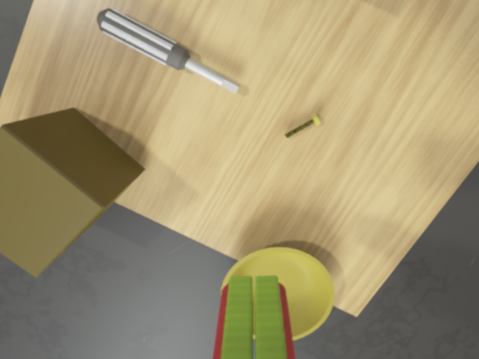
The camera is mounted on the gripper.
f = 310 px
Operator: Is the pointing axis of your fingers within 2 inches of the bowl seen at column 297, row 281?
Options: No | Yes
Robot: No
Operator: Is the pointing axis of your fingers within 2 inches of the screwdriver seen at column 156, row 46?
Options: No | Yes
Robot: No
Operator: Is the pointing axis of your fingers within 0.78 inches of the bolt seen at column 304, row 125?
Options: No | Yes
Robot: No
